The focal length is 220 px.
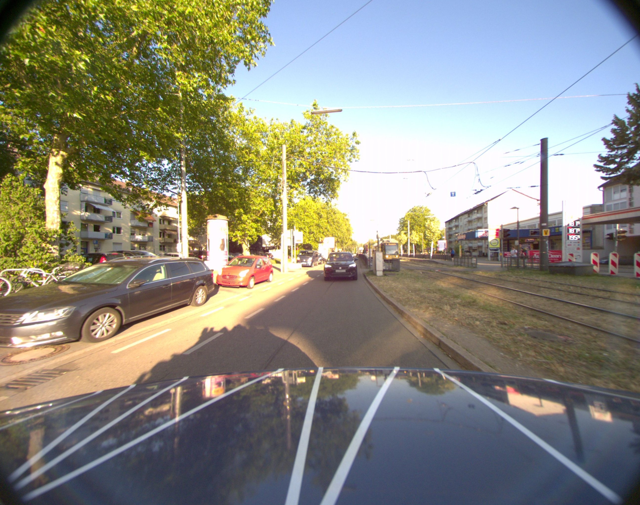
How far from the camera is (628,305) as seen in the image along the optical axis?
20.9 ft

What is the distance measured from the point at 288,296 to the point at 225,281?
2.97m

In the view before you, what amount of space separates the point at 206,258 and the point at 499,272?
2075 centimetres

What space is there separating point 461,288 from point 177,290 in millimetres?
10023

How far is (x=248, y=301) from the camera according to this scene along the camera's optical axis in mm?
8280

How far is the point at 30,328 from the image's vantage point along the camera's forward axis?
344 centimetres

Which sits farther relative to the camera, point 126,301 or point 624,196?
point 624,196

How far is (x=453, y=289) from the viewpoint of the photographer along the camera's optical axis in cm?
925

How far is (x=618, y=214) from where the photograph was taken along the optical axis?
20.2m

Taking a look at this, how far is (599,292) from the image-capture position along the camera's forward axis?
320 inches

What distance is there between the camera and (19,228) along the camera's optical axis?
809cm

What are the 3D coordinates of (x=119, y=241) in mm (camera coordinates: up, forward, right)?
(2276, 38936, -34910)

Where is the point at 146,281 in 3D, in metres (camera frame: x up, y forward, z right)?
(-0.70, 5.90, -4.60)

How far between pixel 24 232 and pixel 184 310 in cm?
748

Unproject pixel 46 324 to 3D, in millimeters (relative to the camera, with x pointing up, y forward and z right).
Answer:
(-1080, 3471, -4239)

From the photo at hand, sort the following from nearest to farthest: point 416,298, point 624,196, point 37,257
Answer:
1. point 416,298
2. point 37,257
3. point 624,196

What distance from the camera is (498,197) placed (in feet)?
200

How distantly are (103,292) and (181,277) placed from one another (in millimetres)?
1875

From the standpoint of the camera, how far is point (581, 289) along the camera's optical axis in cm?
886

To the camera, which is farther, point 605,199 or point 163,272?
point 605,199

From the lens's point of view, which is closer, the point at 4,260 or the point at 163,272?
the point at 163,272

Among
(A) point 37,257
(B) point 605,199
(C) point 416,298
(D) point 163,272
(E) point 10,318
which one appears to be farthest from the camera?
(B) point 605,199

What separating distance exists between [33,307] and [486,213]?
80018 millimetres
